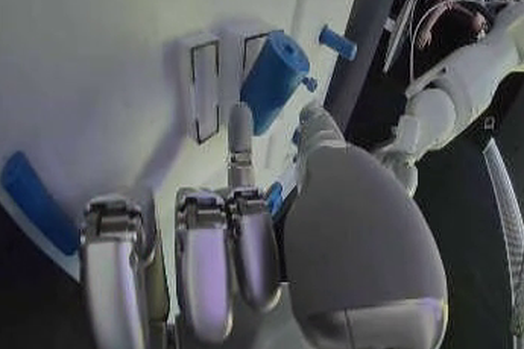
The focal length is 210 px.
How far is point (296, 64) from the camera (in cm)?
12.1
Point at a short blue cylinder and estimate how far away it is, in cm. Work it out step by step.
Pixel: (280, 69)
Edges: (251, 70), (288, 97)
Span in pixels = sqrt((288 - 251)**2 + (97 - 70)**2) = 46 px
True span ~ 2.7 cm
Depth = focal length * true span / span in pixels = 210 * 2.7 / 46 = 12.3 cm
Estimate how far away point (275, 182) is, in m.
0.345
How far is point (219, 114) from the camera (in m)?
0.137
